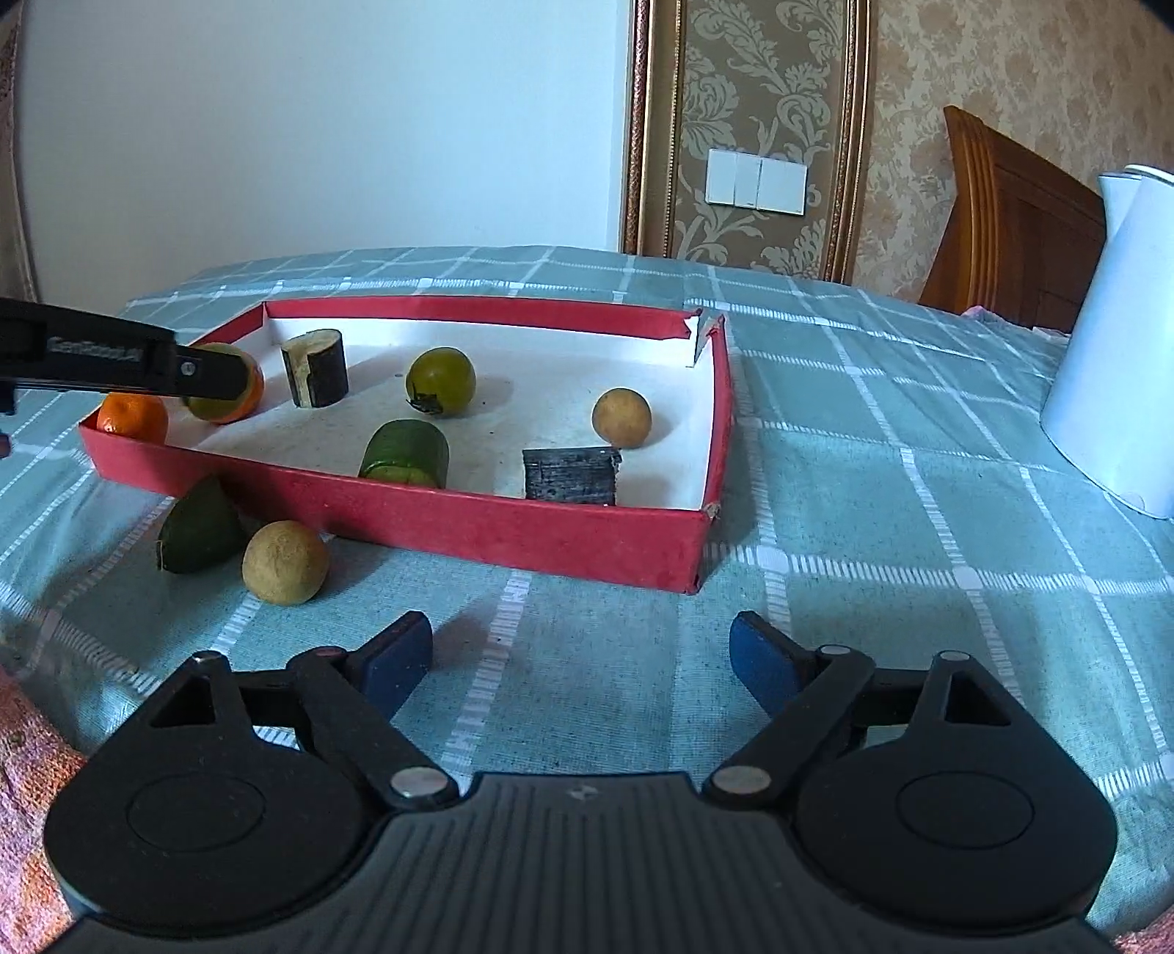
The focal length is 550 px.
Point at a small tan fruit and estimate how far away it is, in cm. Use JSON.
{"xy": [621, 419], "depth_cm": 23.1}
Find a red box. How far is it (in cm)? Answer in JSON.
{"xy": [613, 544], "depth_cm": 16.6}
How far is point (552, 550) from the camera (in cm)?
17.2
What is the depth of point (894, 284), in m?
0.897
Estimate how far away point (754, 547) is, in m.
0.197
